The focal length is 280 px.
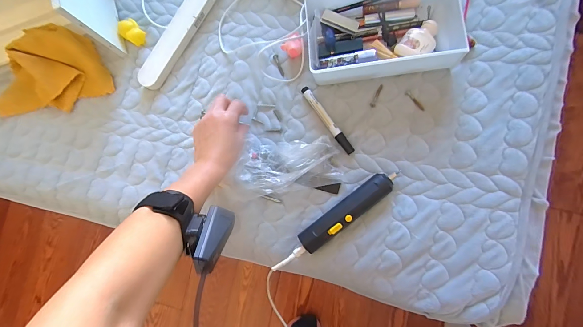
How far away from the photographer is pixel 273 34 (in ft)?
1.659

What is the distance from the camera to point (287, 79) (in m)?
0.487

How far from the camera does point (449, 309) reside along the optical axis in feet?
1.312

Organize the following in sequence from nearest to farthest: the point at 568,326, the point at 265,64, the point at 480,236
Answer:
the point at 480,236, the point at 265,64, the point at 568,326

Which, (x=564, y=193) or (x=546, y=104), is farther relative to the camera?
(x=564, y=193)

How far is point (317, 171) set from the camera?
1.472 feet

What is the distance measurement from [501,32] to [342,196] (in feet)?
1.185

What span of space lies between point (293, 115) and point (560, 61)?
16.09 inches

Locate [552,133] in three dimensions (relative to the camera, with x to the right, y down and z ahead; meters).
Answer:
(0.387, -0.045, 0.412)

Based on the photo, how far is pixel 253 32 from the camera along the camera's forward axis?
51.2 centimetres

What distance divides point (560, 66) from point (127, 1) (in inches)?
30.20

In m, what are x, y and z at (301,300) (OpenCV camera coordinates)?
(0.031, 0.429, 0.870)

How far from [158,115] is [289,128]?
24.9cm

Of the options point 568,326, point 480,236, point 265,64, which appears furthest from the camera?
point 568,326

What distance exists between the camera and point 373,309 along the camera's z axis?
2.824 ft

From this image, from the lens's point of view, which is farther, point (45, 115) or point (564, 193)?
point (564, 193)

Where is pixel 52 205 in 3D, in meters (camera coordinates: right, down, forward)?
(-0.462, 0.081, 0.536)

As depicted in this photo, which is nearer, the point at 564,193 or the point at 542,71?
the point at 542,71

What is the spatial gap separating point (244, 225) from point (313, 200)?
0.123 metres

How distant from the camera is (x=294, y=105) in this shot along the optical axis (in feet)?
1.567

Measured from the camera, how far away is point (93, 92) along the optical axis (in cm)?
54.1

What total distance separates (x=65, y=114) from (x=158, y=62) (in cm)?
21.7

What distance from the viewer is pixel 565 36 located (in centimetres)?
42.1
